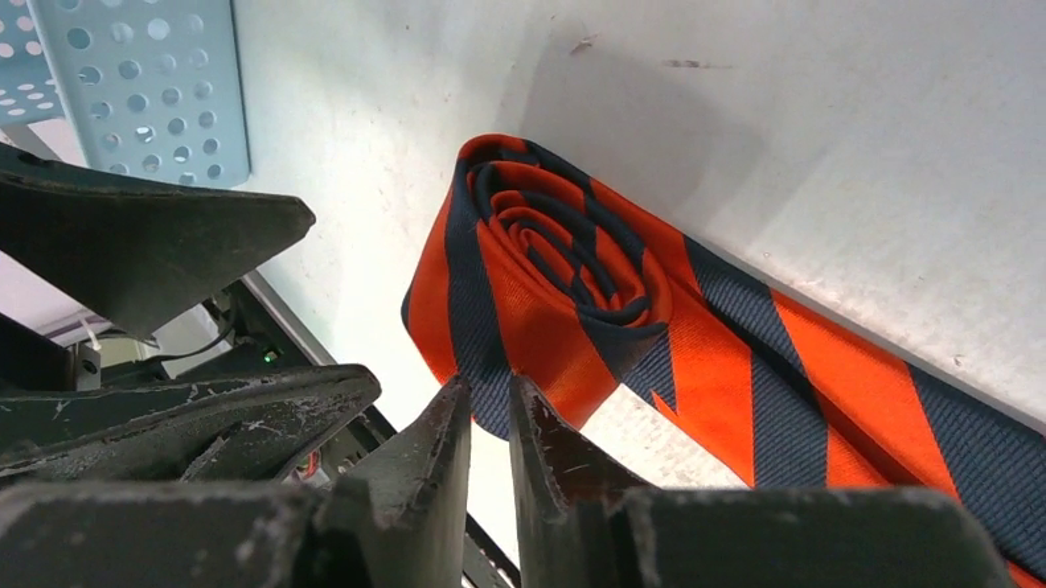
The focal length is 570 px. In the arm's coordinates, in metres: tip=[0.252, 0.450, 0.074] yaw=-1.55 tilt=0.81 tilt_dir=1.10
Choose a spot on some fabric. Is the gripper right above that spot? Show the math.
Fabric: at (569, 294)
Going straight down, the gripper lands at: (488, 385)
Error right in the picture ~ 0.008 m
Error up in the picture ~ 0.022 m
Picture right, in the arm's axes = (cos(yaw), sin(yaw)) = (cos(-1.55), sin(-1.55)) = (0.021, -1.000)
Picture up, in the arm's axes = (-sin(yaw), cos(yaw)) = (1.000, 0.021)
Move = error right * picture right + error up * picture up = 0.008 * (0.021, -1.000) + 0.022 * (1.000, 0.021) = (0.022, -0.008) m
Target = tip + move = (0.252, 0.450) + (0.022, -0.008) = (0.274, 0.442) m
Length of the move = sqrt(0.022**2 + (-0.008)**2) = 0.023 m
Lined up (within 0.02 m)? 0.023 >= 0.02, so no
